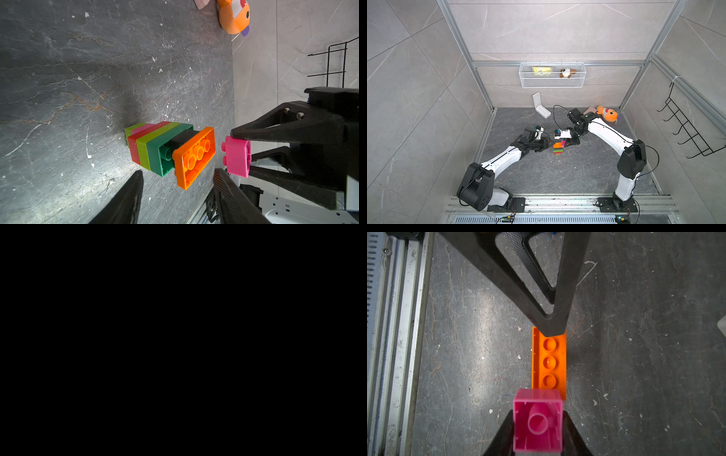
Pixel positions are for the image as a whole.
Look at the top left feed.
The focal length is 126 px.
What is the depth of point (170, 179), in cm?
28.0
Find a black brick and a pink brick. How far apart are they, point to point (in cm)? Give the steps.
Black brick: at (182, 138), depth ≈ 12.9 cm
Pink brick: at (237, 156), depth ≈ 12.3 cm
Difference across the image ≈ 5.6 cm
Depth difference = 12.9 - 12.3 = 0.6 cm
Total distance = sqrt(difference across the image^2 + depth difference^2) = sqrt(5.6^2 + 0.6^2) = 5.6 cm
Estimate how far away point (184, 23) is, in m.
0.32
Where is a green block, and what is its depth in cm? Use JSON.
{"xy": [155, 147], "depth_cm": 12.0}
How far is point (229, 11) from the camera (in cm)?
44.1
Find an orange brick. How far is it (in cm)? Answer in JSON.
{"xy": [196, 157], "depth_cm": 11.8}
